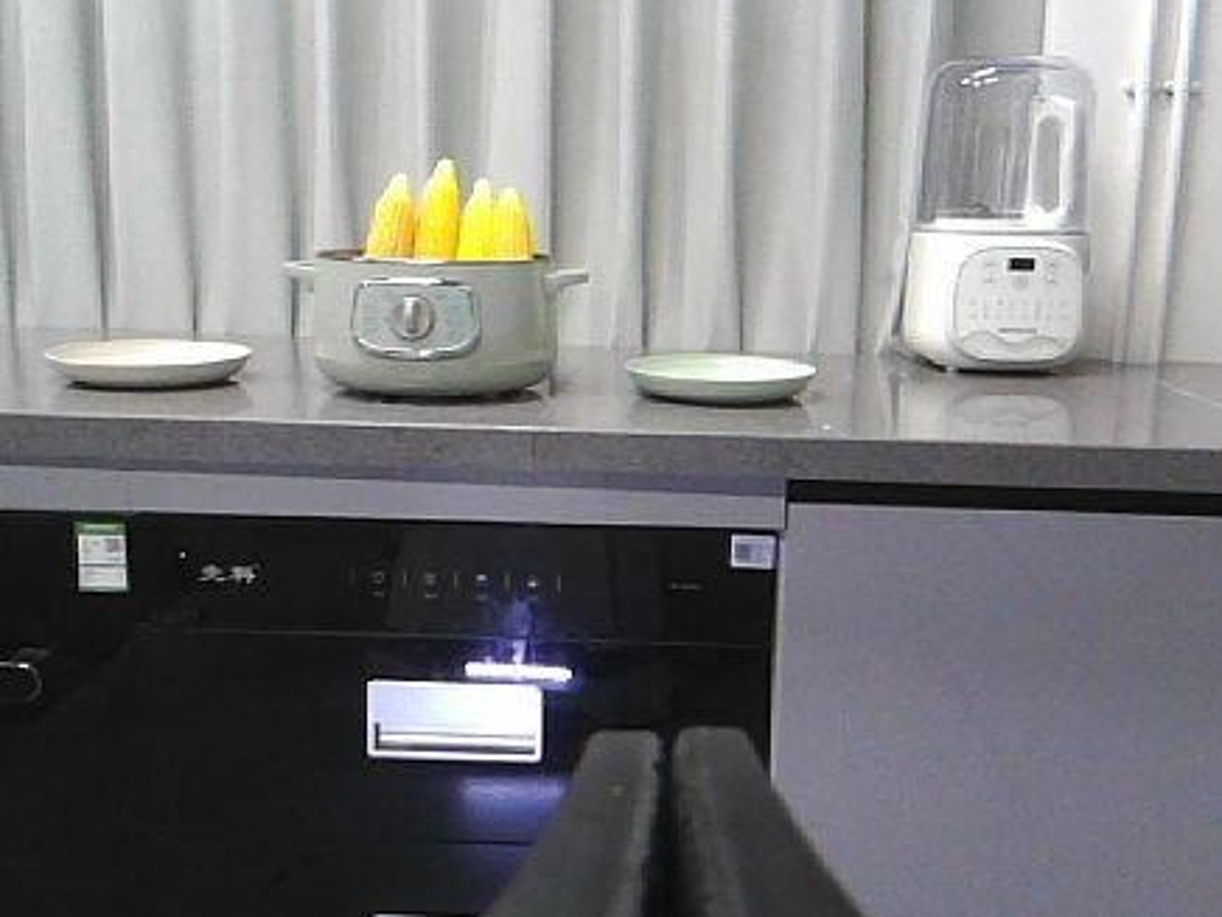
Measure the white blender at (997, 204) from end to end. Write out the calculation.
True size ≈ 35.8 cm
Opposite edges: (992, 367), (1002, 59)
Size in pixels = √((1002 − 992)² + (367 − 59)²) = 308 px
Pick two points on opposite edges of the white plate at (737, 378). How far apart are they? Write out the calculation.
True size ≈ 17.2 cm
Opposite edges: (634, 378), (808, 378)
Size in pixels = 808 − 634 = 174 px
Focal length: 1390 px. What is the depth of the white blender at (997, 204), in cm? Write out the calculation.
Distance from the camera = focal length × true size / size in pixels = 1390 × 35.8 / 308 = 161.6 cm
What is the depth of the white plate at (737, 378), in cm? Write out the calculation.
Distance from the camera = focal length × true size / size in pixels = 1390 × 17.2 / 174 = 137.4 cm
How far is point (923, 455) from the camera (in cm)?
122.1
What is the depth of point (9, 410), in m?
1.244
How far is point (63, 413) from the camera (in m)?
1.239
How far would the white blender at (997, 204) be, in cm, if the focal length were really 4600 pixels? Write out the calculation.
Distance from the camera = focal length × true size / size in pixels = 4600 × 35.8 / 308 = 534.7 cm
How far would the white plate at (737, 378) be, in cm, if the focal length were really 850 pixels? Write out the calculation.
Distance from the camera = focal length × true size / size in pixels = 850 × 17.2 / 174 = 84.0 cm
